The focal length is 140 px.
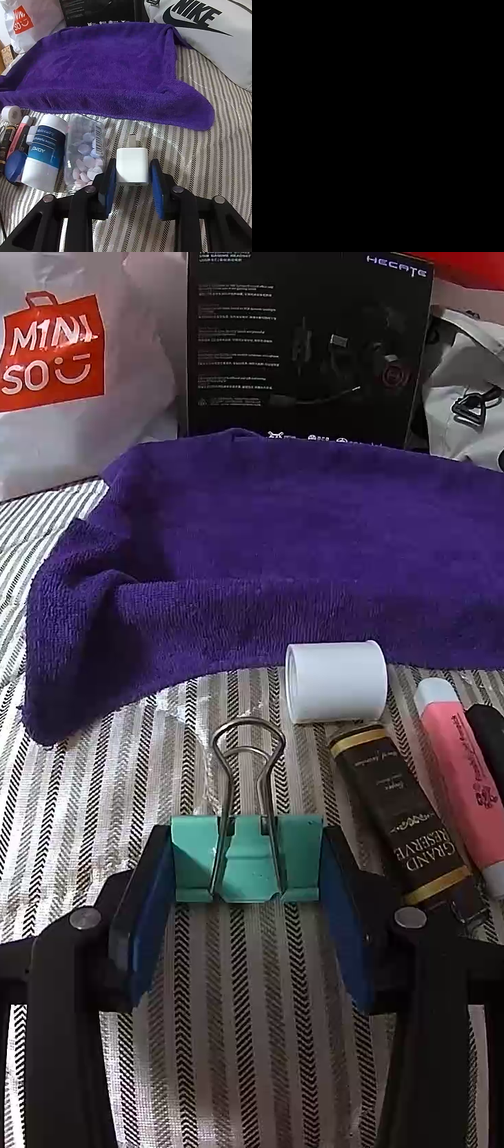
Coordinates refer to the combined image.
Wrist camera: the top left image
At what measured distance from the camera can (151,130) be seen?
143mm

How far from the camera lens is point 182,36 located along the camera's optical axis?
0.657 feet

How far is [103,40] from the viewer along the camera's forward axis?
0.250m

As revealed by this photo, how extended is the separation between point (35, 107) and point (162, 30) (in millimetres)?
243

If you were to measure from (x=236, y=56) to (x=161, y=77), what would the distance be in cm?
12.3

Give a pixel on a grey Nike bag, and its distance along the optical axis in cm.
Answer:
(232, 28), 11.0 cm

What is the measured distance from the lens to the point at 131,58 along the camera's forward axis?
0.677ft

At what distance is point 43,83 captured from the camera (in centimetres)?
20.7

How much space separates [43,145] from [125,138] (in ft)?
0.268

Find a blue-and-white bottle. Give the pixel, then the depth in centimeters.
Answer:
(46,152), 11.2 centimeters

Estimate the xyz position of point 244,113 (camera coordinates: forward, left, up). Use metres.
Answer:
(0.139, -0.162, 0.018)

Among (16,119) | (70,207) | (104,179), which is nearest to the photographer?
(70,207)

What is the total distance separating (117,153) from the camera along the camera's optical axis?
0.109 meters

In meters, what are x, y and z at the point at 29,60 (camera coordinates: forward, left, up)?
(0.251, 0.235, 0.158)

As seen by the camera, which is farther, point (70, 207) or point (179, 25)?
point (179, 25)

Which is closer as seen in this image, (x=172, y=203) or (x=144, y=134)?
(x=172, y=203)

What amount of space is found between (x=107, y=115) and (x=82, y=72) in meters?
0.100

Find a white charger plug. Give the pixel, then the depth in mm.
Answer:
(132, 168), 101 mm

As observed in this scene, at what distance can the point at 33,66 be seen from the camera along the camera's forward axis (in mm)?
249

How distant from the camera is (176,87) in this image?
0.114 m
